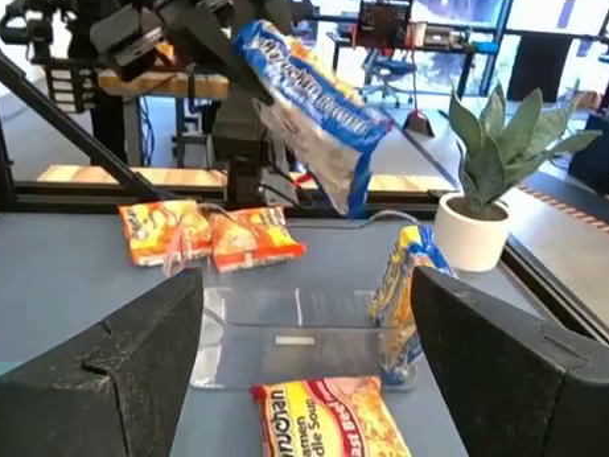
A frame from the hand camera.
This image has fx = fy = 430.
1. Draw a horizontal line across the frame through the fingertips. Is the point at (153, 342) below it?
yes
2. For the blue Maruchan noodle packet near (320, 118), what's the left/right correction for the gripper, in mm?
right 14 millimetres
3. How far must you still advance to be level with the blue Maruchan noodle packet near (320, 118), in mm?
157 millimetres
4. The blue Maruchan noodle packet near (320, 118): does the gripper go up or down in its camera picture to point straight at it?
up
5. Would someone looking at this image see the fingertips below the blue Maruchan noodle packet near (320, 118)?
yes
